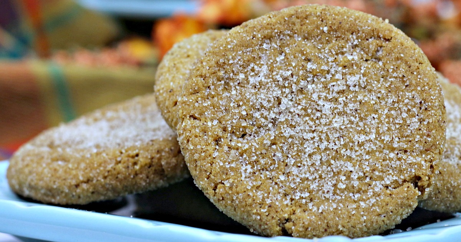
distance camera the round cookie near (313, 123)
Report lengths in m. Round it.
Approximately 0.17 m
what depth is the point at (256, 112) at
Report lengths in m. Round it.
Approximately 0.17 m
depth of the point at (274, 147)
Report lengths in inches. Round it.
Approximately 7 in
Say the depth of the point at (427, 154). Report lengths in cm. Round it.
Approximately 17 cm
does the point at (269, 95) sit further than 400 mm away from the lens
No
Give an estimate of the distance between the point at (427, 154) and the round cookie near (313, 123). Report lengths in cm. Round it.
Approximately 3 cm
